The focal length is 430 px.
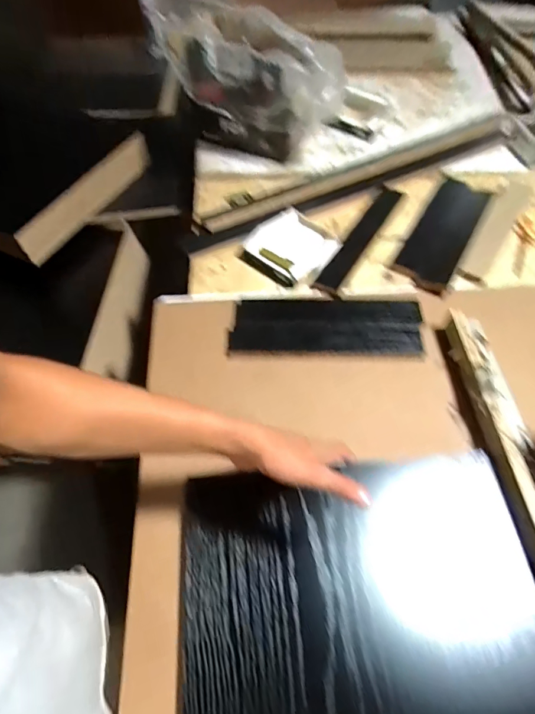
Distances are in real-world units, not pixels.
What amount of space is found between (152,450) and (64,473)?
1096mm

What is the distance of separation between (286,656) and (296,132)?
909 millimetres

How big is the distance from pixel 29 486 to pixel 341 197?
1.208m

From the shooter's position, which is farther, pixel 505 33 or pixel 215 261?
pixel 505 33

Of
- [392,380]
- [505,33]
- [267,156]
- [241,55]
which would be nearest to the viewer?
[392,380]

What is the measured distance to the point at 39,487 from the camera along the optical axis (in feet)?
4.310

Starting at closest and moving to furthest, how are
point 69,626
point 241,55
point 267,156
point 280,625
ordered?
point 69,626, point 280,625, point 241,55, point 267,156

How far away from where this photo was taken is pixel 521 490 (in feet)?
1.735

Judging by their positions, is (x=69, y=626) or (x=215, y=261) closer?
(x=69, y=626)

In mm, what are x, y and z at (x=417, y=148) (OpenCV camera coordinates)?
(321, -446, 925)

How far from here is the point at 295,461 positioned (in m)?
0.417

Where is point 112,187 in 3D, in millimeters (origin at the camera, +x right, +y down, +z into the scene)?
(-362, -395, 1010)

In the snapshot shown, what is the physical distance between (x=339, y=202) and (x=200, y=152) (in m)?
0.320

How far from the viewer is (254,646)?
456mm

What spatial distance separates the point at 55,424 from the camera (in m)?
0.347

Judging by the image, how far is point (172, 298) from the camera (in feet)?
2.367

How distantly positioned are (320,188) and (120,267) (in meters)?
0.495

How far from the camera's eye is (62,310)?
99.4 cm

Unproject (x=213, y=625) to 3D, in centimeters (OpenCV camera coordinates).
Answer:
(-5.8, 28.8, 46.5)

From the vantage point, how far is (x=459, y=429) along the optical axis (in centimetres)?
60.3

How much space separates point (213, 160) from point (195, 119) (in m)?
0.121

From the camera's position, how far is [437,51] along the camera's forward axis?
45.01 inches

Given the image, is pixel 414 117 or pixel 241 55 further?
pixel 414 117
